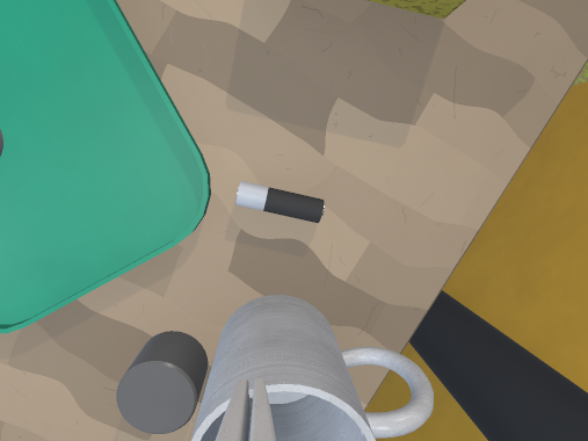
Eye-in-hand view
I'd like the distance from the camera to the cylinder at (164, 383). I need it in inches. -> 8.2
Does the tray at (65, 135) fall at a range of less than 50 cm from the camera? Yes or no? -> Yes
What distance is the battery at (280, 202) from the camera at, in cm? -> 22.8
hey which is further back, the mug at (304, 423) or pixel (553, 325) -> pixel (553, 325)
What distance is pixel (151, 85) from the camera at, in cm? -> 22.6
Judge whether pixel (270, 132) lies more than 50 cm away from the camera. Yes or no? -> No
